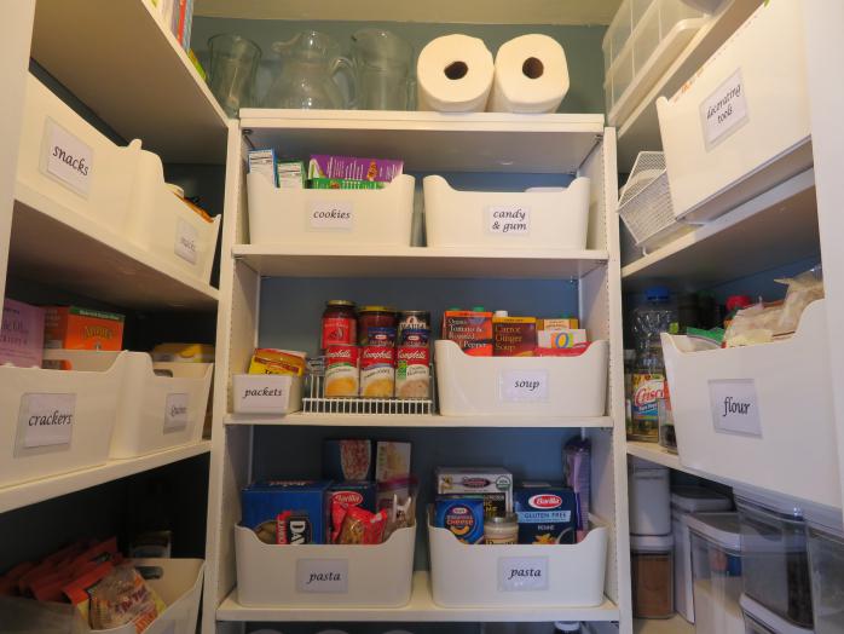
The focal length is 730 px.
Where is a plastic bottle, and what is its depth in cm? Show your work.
Location: (649, 361)
Endpoints: (642, 439), (657, 287)
Span in the image = sqrt((657 - 642)^2 + (439 - 287)^2) = 153 px
Actual span ≈ 28.8 cm
Depth = focal length * actual span / span in the image = 730 * 28.8 / 153 = 137.4 cm
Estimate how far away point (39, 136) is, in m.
0.906
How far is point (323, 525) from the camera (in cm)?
134.6
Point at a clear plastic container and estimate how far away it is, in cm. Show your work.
Location: (775, 555)
Endpoints: (757, 491), (796, 624)
Span in the image = sqrt((796 - 757)^2 + (624 - 491)^2) = 139 px
Actual span ≈ 20.7 cm
Depth = focal length * actual span / span in the image = 730 * 20.7 / 139 = 108.7 cm
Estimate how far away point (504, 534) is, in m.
1.344
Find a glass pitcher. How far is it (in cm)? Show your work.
Location: (311, 74)
Endpoints: (281, 68), (353, 82)
Span in the image = sqrt((353 - 281)^2 + (82 - 68)^2) = 73 px
Actual span ≈ 15.9 cm
Depth = focal length * actual span / span in the image = 730 * 15.9 / 73 = 159.0 cm
